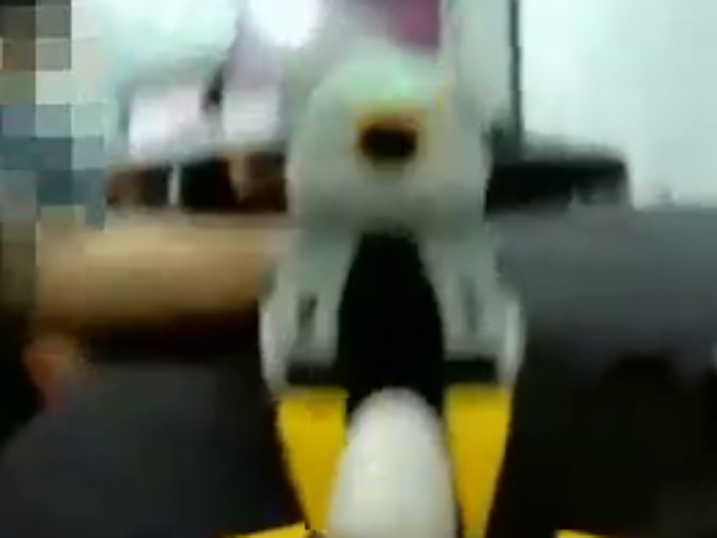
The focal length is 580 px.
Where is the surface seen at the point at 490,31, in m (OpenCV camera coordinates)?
(0.522, -0.984, 2.212)

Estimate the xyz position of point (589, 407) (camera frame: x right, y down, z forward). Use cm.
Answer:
(9.1, 5.6, 21.5)

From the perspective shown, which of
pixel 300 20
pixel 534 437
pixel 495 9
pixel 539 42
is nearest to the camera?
pixel 534 437

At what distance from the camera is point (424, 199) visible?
8.58 inches

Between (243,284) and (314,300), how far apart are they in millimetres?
118

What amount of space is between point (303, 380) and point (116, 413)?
12.2 centimetres

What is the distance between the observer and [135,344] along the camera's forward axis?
13.06 inches

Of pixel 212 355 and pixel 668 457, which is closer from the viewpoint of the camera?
pixel 668 457

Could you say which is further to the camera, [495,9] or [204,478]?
[495,9]

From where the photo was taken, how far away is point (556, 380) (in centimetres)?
24.3

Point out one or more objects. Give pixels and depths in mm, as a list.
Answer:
- white egg-shaped case (391,509): 112 mm

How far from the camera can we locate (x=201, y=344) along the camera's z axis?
32.5 cm

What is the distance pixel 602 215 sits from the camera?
58.9cm

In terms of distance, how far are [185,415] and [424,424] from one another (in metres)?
0.141

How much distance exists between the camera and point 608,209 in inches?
24.13

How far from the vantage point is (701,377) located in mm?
222

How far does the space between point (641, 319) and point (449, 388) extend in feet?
0.586

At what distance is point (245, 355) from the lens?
30.5 centimetres
